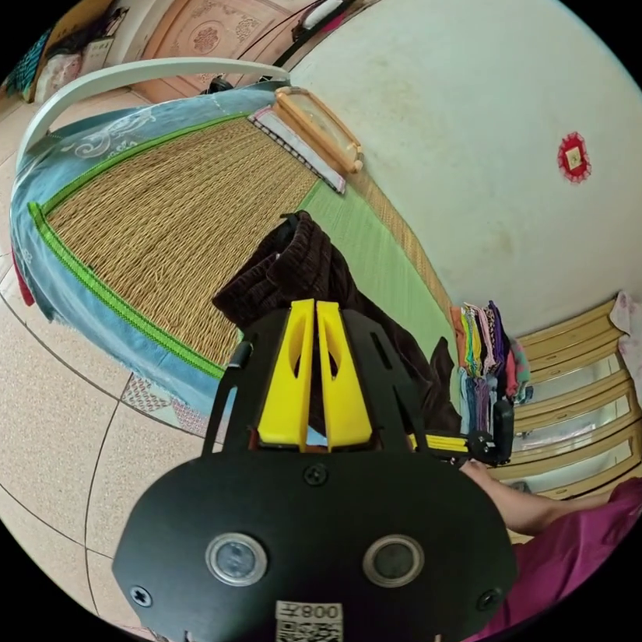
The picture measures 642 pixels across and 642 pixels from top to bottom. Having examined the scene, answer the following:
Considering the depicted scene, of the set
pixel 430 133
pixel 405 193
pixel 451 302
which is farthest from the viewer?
pixel 451 302

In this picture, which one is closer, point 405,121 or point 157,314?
point 157,314

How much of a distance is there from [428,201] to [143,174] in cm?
199.4

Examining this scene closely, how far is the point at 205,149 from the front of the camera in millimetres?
504

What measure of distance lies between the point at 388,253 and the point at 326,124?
3.262ft

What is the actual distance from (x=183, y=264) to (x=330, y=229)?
0.651 m

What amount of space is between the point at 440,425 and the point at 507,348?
1454 mm

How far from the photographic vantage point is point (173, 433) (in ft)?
3.289

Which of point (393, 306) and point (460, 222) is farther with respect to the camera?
point (460, 222)

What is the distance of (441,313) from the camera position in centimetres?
191.6

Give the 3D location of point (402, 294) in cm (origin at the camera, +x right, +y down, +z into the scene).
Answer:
(50.3, -16.0, 128.4)

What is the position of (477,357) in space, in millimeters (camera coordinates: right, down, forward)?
(1618, 392, 1916)

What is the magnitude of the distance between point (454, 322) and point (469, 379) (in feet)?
2.301

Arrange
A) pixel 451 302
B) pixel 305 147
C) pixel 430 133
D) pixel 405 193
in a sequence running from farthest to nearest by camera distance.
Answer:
pixel 451 302 → pixel 405 193 → pixel 430 133 → pixel 305 147

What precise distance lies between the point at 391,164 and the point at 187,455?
251.2cm

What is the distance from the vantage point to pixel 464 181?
4.481 feet

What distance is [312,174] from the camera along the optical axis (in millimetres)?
925

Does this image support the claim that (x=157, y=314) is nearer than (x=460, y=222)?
Yes

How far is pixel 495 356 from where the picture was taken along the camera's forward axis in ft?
5.881

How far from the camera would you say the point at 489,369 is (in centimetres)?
199.1

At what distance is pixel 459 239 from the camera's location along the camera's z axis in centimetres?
181.3

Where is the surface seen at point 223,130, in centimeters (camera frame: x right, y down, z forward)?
(-36.3, -71.1, 57.5)

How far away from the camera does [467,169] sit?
1273 mm
